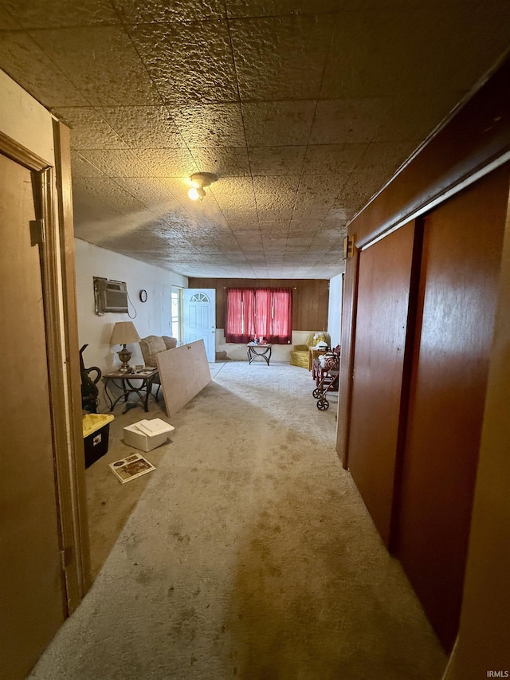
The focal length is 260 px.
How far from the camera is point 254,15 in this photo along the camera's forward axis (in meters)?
0.71

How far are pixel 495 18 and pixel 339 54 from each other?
39 cm

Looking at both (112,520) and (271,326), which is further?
(271,326)

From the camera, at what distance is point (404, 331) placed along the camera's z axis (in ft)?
4.61

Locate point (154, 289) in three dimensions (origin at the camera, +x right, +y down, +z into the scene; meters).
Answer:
(-2.05, -1.03, 5.38)

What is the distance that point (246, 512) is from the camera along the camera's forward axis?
6.15 feet

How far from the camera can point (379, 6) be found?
2.22 ft

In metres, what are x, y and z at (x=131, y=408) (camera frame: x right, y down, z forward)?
(-1.77, 0.99, 3.77)

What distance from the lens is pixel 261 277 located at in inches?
269

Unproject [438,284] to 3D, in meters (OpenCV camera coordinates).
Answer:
(0.84, -0.25, 1.20)

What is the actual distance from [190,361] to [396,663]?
3.92 m

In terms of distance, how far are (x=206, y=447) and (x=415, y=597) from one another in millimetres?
1927

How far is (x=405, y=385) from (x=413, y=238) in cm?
77

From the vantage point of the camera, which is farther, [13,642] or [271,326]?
[271,326]

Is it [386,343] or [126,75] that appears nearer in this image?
[126,75]

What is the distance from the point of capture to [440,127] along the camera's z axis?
112 centimetres

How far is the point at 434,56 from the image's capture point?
804 millimetres

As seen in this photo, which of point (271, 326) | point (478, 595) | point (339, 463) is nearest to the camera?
point (478, 595)

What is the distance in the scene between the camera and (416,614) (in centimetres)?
126

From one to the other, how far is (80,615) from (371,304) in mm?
2372

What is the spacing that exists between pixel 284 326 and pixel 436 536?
6.11 m

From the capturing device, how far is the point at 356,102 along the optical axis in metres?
1.00

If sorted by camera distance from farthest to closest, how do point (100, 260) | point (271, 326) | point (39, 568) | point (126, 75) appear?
1. point (271, 326)
2. point (100, 260)
3. point (39, 568)
4. point (126, 75)
